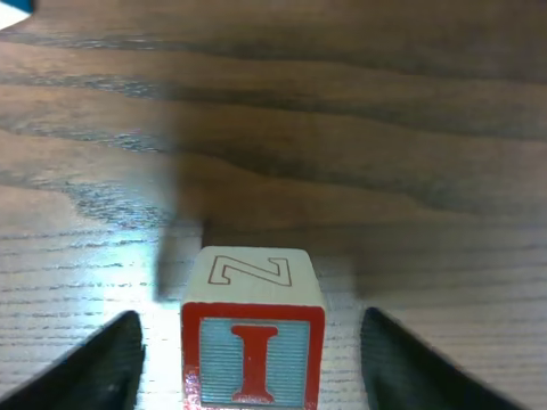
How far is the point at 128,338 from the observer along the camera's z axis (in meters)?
0.081

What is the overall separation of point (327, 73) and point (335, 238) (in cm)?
4.4

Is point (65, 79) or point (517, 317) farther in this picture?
point (517, 317)

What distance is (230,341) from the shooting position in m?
0.076

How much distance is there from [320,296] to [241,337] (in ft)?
0.061

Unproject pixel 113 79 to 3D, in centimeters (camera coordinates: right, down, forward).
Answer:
(-4.1, -3.2, 9.0)

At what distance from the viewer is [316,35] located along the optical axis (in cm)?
9.0

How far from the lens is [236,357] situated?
0.252 feet

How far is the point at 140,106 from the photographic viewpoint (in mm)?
92

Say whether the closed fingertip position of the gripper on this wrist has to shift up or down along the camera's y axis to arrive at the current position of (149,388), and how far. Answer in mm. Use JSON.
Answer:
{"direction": "down", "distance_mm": 24}

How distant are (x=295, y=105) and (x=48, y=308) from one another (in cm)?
9.3

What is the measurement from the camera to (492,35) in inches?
3.64

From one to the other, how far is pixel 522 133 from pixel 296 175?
58mm

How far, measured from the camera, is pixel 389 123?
9.7cm

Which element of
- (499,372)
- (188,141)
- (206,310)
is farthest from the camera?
(499,372)

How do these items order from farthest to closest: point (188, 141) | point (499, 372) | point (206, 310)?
point (499, 372) → point (188, 141) → point (206, 310)

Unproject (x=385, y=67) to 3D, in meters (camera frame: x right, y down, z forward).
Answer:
(0.027, -0.034, 0.093)

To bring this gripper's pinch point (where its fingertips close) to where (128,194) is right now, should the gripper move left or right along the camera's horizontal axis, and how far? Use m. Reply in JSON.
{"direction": "left", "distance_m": 0.032}

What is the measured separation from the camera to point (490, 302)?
0.111 meters

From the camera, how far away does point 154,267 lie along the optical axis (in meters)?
0.104

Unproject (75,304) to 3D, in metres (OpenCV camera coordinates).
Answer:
(-0.059, 0.030, 0.106)

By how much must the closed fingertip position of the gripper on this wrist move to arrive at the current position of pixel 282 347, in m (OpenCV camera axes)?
(0.009, -0.005, -0.018)

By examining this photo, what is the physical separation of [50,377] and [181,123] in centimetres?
6.3

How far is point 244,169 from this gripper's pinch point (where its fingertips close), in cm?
4.4

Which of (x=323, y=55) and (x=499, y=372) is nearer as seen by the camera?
(x=323, y=55)

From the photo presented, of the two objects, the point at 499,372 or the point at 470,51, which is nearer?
the point at 470,51

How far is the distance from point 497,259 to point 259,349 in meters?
0.074
